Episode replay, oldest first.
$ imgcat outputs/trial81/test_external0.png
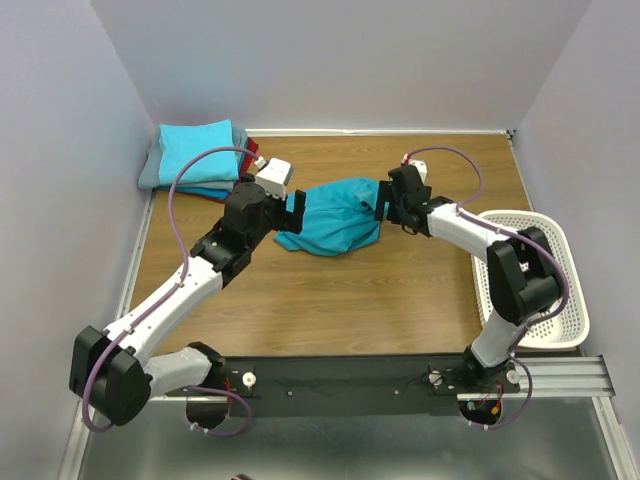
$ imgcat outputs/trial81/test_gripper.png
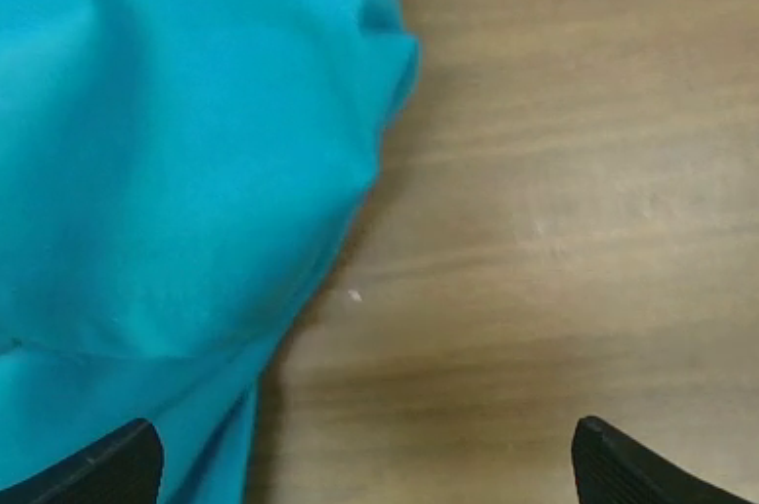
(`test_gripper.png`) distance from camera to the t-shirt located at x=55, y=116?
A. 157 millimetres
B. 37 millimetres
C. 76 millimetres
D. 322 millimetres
A
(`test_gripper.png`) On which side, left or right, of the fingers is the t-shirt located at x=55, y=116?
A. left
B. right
A
